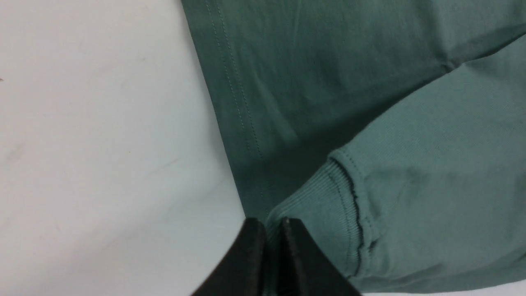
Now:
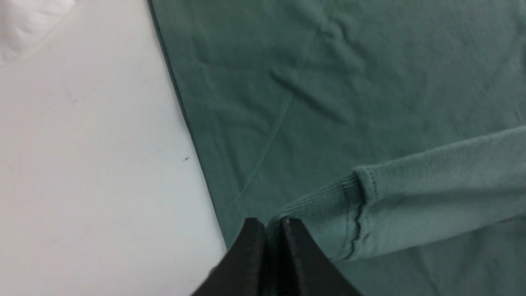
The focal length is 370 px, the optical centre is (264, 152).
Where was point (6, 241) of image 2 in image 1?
out of view
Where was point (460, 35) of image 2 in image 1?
out of view
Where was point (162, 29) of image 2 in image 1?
out of view
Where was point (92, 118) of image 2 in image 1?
out of view
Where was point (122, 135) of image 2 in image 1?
out of view
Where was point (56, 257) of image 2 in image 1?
out of view
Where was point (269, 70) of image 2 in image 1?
out of view
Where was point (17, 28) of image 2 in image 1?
out of view
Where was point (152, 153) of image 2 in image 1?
out of view
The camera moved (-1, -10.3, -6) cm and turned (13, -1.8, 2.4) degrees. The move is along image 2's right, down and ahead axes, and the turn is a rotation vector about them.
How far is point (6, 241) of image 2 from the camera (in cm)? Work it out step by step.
Same point in image 1: out of view, so can't triangulate
Depth ≈ 31.2 cm
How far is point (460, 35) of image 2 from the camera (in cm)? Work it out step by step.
Same point in image 1: out of view, so can't triangulate
Depth ≈ 32.3 cm
